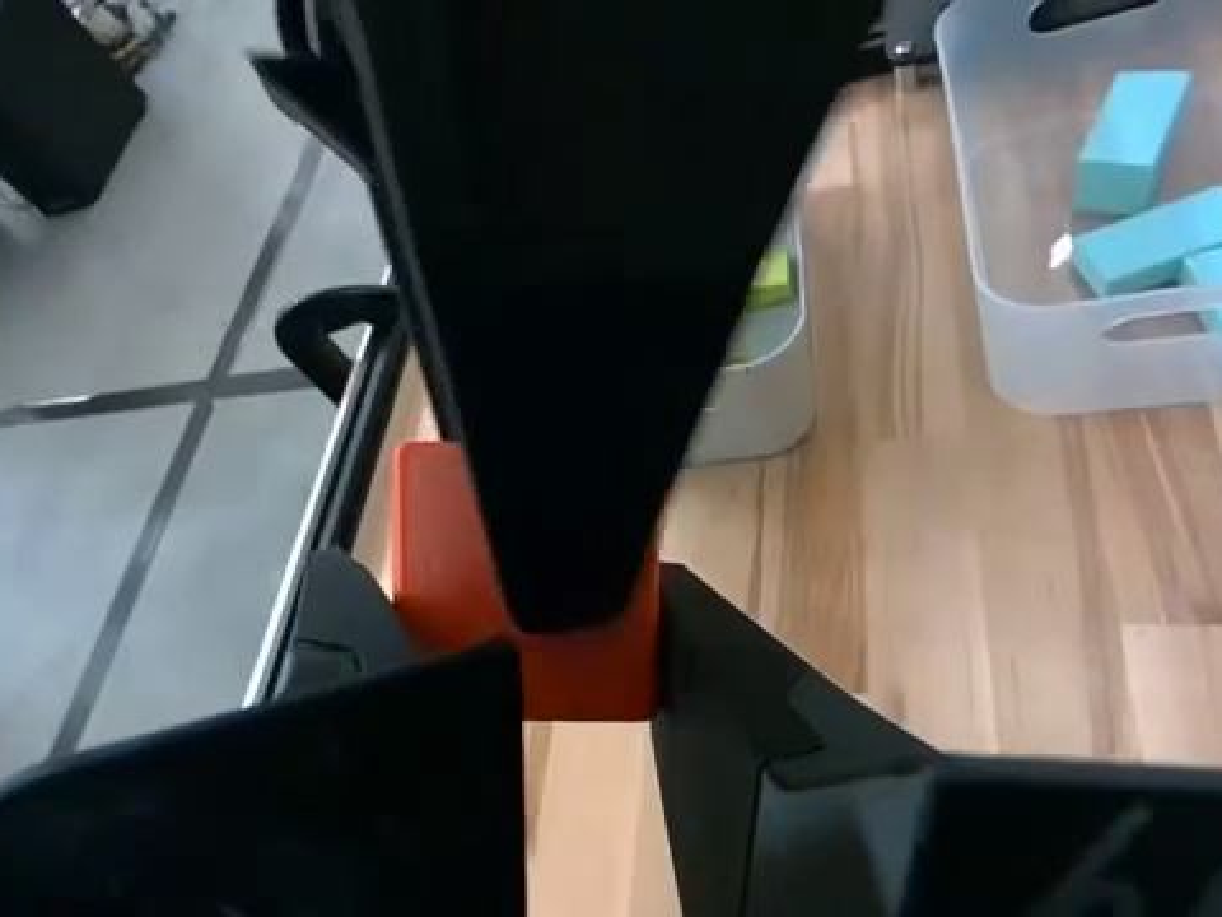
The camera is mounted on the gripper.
- What's the real length of the light blue cube at column 1116, row 174, longest dimension (cm)? Digits only.
= 6.9
- Please report the distance between the lens and the light blue cube at column 1116, row 174. Answer in cm. Digits only.
= 35.9
